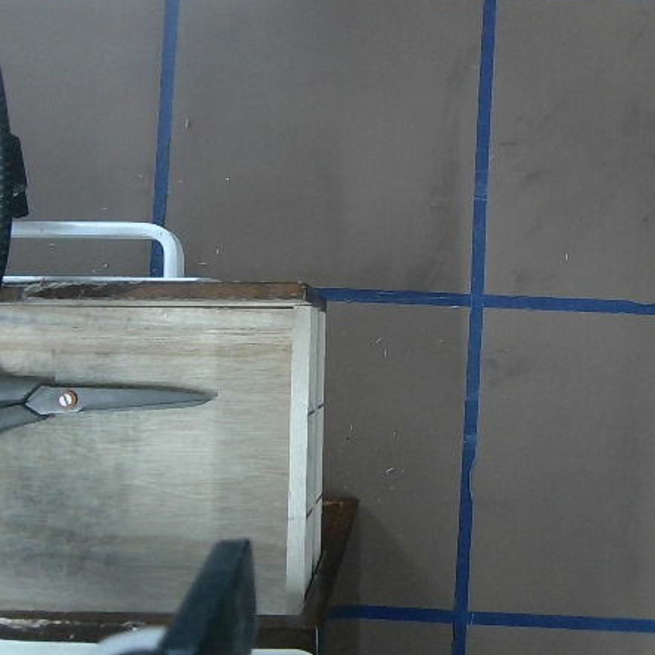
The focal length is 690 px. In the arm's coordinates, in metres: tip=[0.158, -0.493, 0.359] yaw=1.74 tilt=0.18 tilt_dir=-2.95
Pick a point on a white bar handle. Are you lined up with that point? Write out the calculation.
White bar handle: at (125, 233)
Spot straight below the gripper: (431, 415)
Gap right in the image ≈ -0.166 m
Gap up in the image ≈ 0.116 m
Image right, in the arm's axes = (cos(yaw), sin(yaw)) = (cos(1.74), sin(1.74)) = (-0.168, 0.986)
Image up, in the arm's axes = (-sin(yaw), cos(yaw)) = (-0.986, -0.168)
Move = gap right × image right + gap up × image up = -0.166 × (-0.168, 0.986) + 0.116 × (-0.986, -0.168) = (-0.086, -0.183) m
Goal = tip + move = (0.158, -0.493) + (-0.086, -0.183) = (0.072, -0.676) m
Distance to move = √((-0.086)² + (-0.183)²) = 0.202 m
Lined up (within 0.02 m)? 0.202 ≥ 0.02, so no
